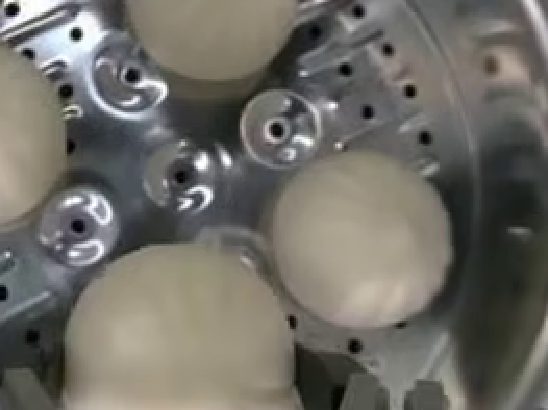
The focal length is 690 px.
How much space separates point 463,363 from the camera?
0.952ft

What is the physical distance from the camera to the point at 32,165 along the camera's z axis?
255 mm

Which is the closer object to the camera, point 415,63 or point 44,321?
point 44,321

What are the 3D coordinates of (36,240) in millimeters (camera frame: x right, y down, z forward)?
(-102, 15, 284)

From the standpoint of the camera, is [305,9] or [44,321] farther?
[305,9]

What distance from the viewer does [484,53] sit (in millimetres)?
305

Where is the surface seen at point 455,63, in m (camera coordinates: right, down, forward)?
(0.077, -0.062, 0.320)

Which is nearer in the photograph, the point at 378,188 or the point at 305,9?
the point at 378,188

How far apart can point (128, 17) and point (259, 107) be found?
0.071 m

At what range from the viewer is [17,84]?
9.88 inches

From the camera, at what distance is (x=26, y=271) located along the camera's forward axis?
28.1cm

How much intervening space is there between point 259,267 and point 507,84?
12.6 cm

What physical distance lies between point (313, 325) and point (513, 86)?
0.128m

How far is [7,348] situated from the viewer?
276 mm

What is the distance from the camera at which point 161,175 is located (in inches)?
11.96

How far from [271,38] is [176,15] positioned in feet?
0.140

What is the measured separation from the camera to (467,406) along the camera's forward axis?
0.271 m
